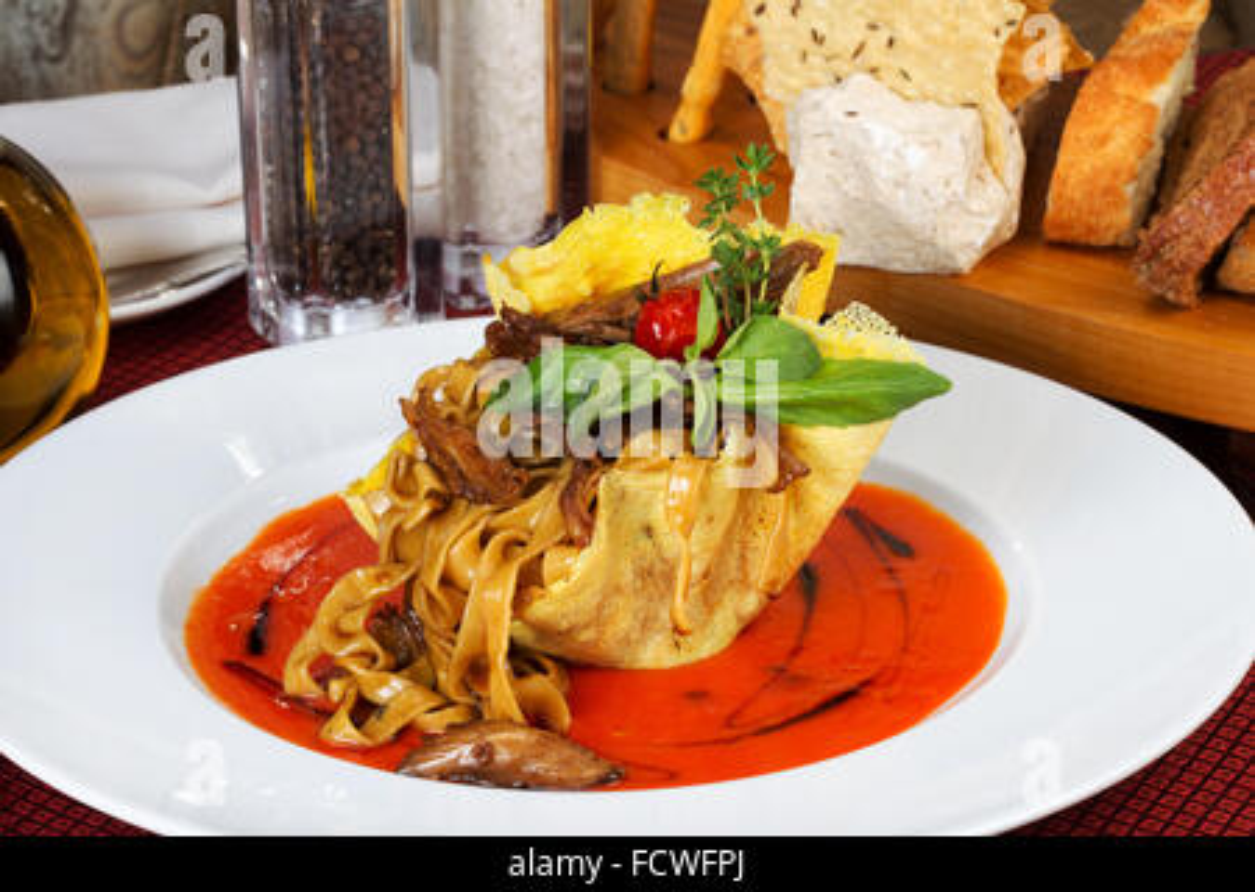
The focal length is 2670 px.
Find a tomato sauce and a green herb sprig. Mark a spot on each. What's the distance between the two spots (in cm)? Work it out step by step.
Tomato sauce: pixel (695, 714), depth ≈ 61.7 cm
Green herb sprig: pixel (746, 352), depth ≈ 61.4 cm
Difference in the image plane ≈ 8.5 cm
Depth difference = 61.7 - 61.4 = 0.3 cm
Total distance = √(difference in the image plane² + depth difference²) = √(8.5² + 0.3²) = 8.5 cm
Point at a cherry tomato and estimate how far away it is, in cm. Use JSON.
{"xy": [670, 324], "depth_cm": 63.6}
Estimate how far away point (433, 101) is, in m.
0.823
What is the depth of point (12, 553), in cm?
64.0
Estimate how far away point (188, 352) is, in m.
0.824
